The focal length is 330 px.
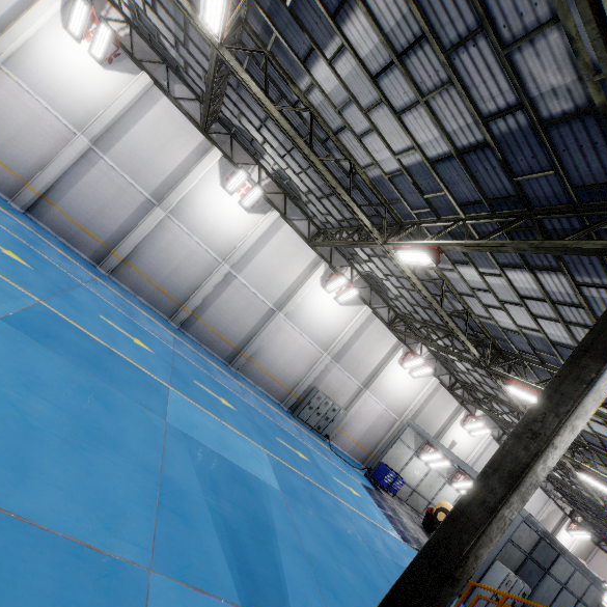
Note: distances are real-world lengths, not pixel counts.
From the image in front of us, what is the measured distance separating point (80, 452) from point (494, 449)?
3048 cm

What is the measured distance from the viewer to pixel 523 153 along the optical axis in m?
6.47

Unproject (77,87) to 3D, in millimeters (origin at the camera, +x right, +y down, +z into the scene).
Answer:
(-9548, -9102, 14136)

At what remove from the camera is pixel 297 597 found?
612 cm

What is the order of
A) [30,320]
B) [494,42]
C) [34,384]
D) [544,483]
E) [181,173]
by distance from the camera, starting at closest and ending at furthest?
[494,42] → [34,384] → [30,320] → [181,173] → [544,483]

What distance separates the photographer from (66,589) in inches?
137

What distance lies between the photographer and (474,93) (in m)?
6.22

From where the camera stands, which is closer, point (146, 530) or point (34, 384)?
point (146, 530)

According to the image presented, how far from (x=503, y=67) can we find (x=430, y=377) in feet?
68.4

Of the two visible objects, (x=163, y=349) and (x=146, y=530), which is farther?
(x=163, y=349)

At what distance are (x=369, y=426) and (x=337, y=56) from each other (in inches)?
810

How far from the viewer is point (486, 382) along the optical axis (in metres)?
19.9

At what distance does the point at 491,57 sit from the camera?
18.1 ft

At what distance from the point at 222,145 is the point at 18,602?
17.1m

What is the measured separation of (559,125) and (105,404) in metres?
9.89

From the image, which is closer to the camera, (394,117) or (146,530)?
(146,530)

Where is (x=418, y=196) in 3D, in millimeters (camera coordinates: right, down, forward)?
(3442, -3188, 9954)

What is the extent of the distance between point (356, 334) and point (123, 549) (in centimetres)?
1738

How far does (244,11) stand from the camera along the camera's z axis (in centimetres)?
860

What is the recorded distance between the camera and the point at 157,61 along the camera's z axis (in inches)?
586

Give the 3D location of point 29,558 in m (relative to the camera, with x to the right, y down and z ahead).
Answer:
(-2.89, 2.70, 3.48)

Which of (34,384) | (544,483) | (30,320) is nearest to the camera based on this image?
(34,384)

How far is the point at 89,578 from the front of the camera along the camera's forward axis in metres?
3.75
